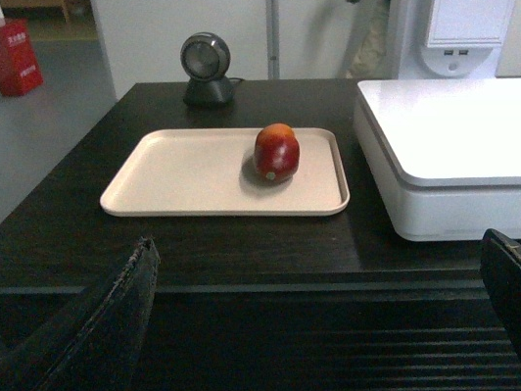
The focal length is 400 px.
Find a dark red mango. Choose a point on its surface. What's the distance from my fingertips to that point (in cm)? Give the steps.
Where the fingertips would meet: at (316, 255), depth: about 10.0 cm
Dark red mango: at (277, 153), depth: about 49.5 cm
Ahead = object depth - fingertip depth = 49.5 - 10.0 = 39.5 cm
Right of the fingertips: about -1.5 cm
Down from the fingertips: about -3.9 cm
Straight-line distance = sqrt(ahead^2 + right^2 + down^2) = sqrt(39.5^2 + (-1.5)^2 + (-3.9)^2) = 39.7 cm
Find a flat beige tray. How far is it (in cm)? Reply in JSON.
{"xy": [185, 177], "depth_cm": 53.7}
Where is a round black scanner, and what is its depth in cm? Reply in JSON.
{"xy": [206, 69], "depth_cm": 74.6}
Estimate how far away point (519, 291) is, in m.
0.085
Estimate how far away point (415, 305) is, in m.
0.393
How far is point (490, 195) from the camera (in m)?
0.374
